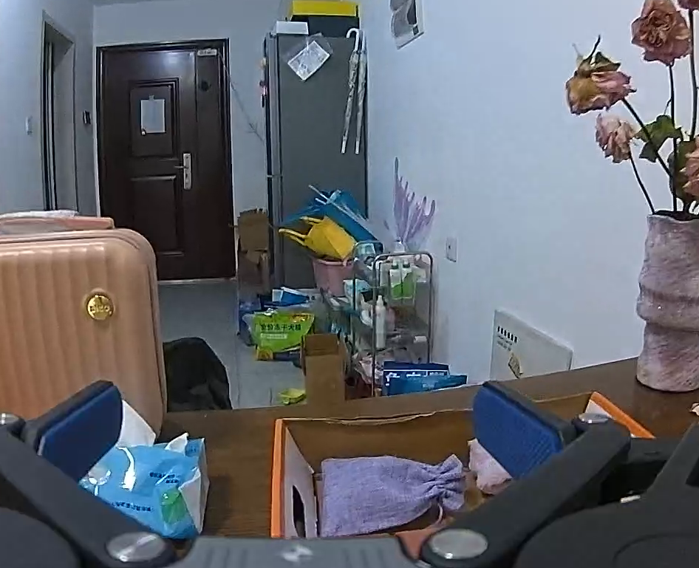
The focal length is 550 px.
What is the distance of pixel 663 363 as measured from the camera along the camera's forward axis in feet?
2.189

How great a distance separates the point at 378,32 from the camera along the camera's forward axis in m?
2.636

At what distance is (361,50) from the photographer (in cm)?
292.6

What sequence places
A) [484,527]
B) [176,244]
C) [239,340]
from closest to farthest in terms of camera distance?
[484,527] → [239,340] → [176,244]

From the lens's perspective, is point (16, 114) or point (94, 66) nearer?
point (16, 114)

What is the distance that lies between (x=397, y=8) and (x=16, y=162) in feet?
6.963

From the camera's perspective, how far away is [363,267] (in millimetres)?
2324

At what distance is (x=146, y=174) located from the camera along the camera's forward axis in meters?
4.394

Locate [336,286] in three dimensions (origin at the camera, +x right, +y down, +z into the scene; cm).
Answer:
(-6.3, 1.4, 271.1)

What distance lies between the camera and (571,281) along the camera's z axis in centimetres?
128.2

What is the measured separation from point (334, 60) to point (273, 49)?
1.147 ft

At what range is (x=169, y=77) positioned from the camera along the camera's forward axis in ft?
14.022

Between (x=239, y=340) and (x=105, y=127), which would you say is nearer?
(x=239, y=340)

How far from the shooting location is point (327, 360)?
2.209 m

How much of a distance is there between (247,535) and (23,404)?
0.256 meters

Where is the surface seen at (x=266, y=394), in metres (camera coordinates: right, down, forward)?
(-0.372, 0.506, 2.462)

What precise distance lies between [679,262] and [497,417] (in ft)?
2.078

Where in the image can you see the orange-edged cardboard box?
(295, 484)
